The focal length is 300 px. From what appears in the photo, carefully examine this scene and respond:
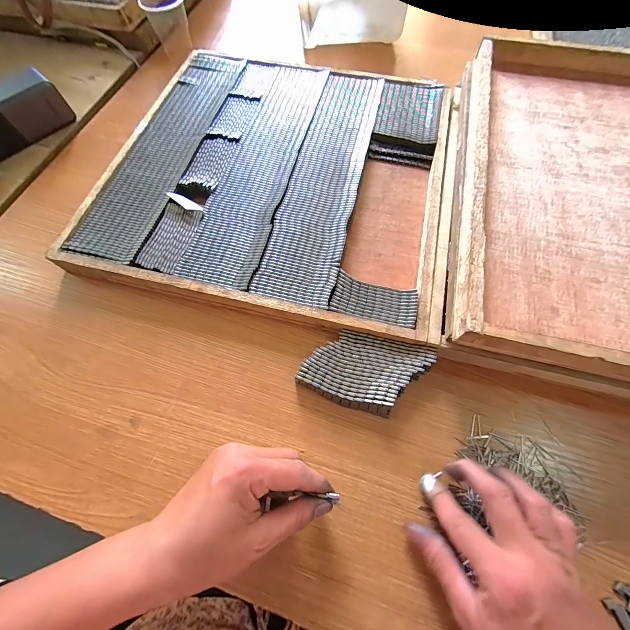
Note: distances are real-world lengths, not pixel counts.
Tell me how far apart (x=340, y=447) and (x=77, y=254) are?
0.334 meters

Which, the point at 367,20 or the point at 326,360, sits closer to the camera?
the point at 326,360

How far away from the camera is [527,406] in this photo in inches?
10.95

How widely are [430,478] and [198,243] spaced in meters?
0.315

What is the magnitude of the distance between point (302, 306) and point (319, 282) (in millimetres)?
32

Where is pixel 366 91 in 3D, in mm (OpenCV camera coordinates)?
(73, -315, 421)

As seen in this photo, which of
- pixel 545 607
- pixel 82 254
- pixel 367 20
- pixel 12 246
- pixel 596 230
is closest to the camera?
pixel 545 607

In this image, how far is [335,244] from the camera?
32.0 cm

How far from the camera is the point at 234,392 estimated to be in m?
0.286

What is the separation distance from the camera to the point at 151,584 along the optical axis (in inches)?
6.59

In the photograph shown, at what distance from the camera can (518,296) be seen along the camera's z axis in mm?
248

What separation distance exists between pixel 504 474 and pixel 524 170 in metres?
0.288

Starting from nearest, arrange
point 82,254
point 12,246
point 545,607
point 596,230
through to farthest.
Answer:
point 545,607 → point 596,230 → point 82,254 → point 12,246

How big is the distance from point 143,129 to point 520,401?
544 mm

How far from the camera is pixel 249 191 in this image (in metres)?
0.354

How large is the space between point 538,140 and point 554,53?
143 mm

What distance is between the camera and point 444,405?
27.8 cm

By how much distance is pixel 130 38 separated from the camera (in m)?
0.490

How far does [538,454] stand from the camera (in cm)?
26.1

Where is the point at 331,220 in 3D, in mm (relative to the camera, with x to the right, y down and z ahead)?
(18, -105, 335)

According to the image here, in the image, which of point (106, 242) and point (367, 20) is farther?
point (367, 20)

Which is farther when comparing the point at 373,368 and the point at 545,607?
the point at 373,368

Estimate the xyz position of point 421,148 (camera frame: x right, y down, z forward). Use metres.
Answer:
(0.138, -0.216, 0.387)
